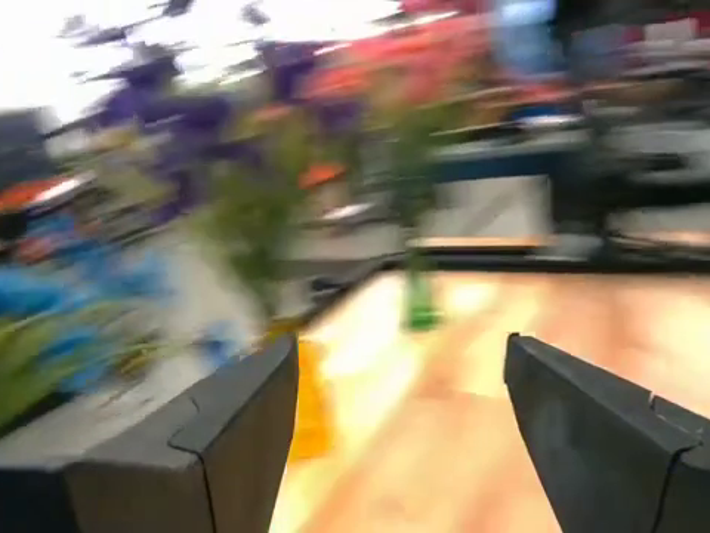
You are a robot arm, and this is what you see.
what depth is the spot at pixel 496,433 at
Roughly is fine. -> 419 mm
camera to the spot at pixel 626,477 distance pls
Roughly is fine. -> 65 mm
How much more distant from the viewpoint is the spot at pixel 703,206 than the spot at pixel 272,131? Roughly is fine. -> 539 mm
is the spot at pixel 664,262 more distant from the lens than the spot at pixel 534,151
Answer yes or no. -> No
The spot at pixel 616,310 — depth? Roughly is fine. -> 585 mm
